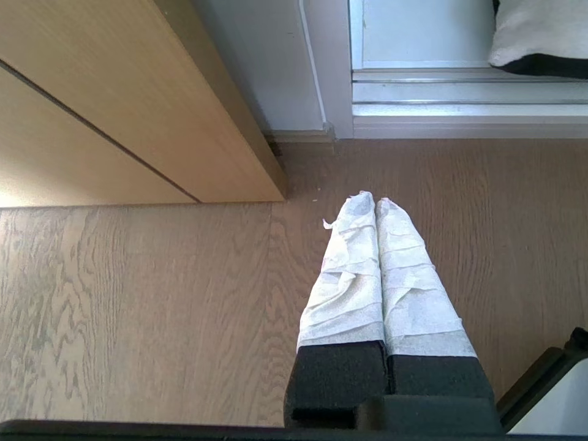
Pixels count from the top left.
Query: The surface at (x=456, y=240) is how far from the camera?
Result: About 27.4 inches.
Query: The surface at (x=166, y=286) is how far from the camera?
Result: About 29.9 inches.
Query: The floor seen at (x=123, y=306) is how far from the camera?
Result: About 30.1 inches.
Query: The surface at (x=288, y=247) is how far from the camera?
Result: About 29.2 inches.
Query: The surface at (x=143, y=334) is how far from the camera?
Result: About 29.4 inches.
